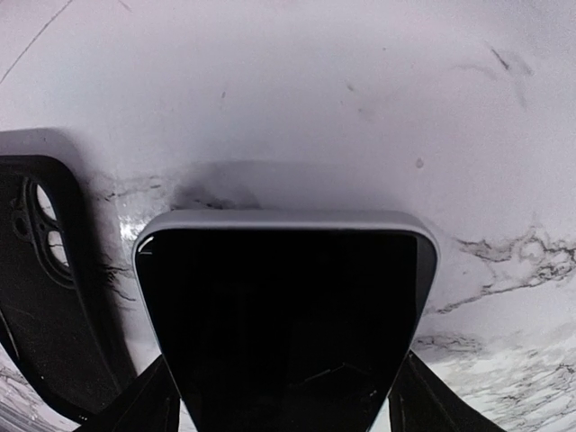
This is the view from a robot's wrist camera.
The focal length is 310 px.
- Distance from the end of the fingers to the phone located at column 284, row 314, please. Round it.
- ~3 cm
